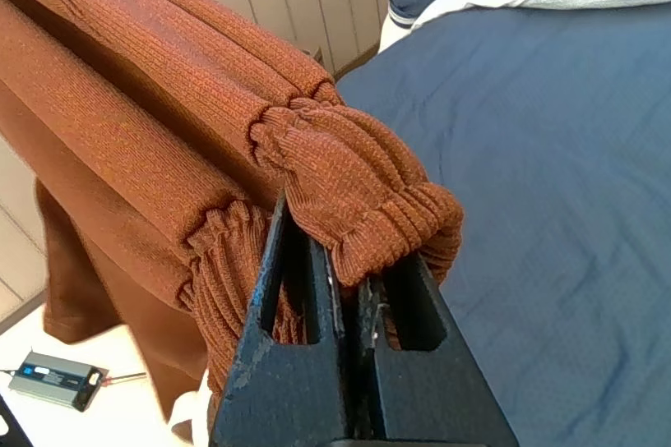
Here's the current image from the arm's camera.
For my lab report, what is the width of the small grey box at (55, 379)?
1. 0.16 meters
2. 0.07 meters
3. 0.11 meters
3. 0.11 meters

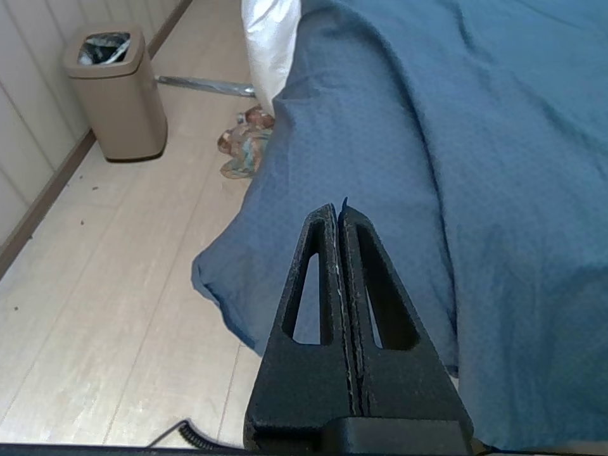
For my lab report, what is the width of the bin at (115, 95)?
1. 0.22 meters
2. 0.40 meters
1. 0.22 meters

